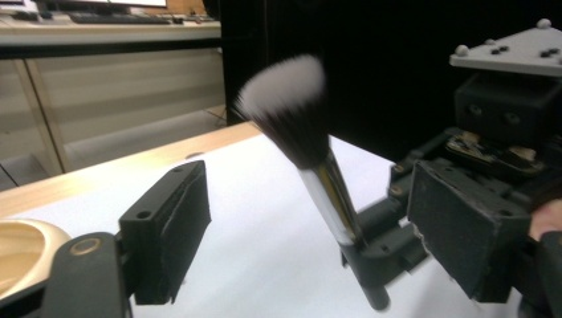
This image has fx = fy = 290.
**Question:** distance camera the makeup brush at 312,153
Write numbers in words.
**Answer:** Eighty-seven millimetres

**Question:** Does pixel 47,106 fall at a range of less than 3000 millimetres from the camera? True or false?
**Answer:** True

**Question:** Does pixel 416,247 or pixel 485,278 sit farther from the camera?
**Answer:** Pixel 416,247

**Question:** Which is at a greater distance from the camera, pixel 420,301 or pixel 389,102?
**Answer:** Pixel 389,102

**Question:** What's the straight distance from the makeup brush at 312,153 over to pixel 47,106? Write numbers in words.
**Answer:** One thousand four hundred eighty-five millimetres

